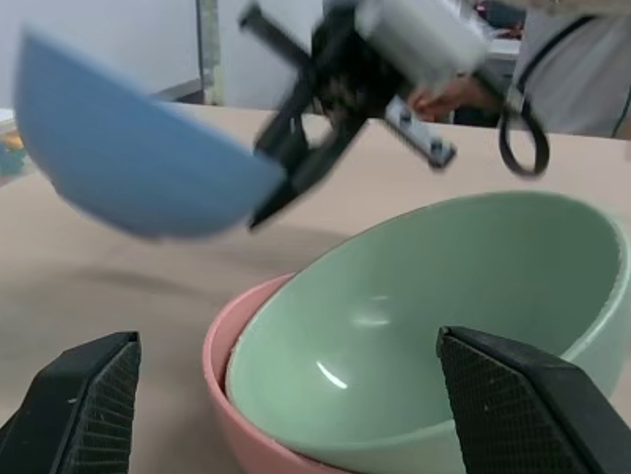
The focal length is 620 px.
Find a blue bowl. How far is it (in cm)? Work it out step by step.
Pixel: (203, 192)
Opposite edges: (16, 96), (243, 222)
Size in the image = sqrt((243 - 16)^2 + (222 - 96)^2) = 260 px
Real size: about 10.9 cm
Depth = focal length * real size / size in the image = 620 * 10.9 / 260 = 26.0 cm
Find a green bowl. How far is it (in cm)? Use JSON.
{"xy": [335, 374], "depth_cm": 27.3}
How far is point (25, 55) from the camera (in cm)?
24.4
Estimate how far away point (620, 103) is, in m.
0.92
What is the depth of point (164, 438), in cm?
26.3
